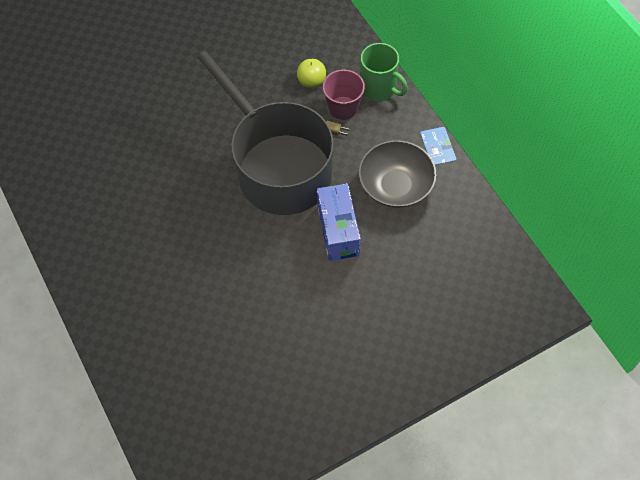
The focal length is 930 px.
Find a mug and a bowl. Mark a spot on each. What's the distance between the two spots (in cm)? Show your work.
Mug: pixel (381, 81), depth: about 195.7 cm
Bowl: pixel (397, 173), depth: about 192.7 cm
Gap across the image: about 19.8 cm
Depth gap = 195.7 - 192.7 = 3.0 cm
Straight-line distance = sqrt(gap across the image^2 + depth gap^2) = sqrt(19.8^2 + 3.0^2) = 20.0 cm
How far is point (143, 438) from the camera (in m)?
1.680
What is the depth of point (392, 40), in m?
2.901
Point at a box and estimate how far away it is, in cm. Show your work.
Position in the image: (338, 222)
Opposite edges: (331, 186), (346, 258)
Span in the image = sqrt((346 - 331)^2 + (258 - 186)^2) = 74 px
True span: about 14.3 cm
Depth = focal length * true span / span in the image = 930 * 14.3 / 74 = 179.7 cm
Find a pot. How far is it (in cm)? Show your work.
Position in the image: (278, 151)
Opposite edges: (233, 138), (315, 111)
Span in the image = sqrt((315 - 233)^2 + (138 - 111)^2) = 86 px
True span: about 17.3 cm
Depth = focal length * true span / span in the image = 930 * 17.3 / 86 = 187.1 cm
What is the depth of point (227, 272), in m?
1.832
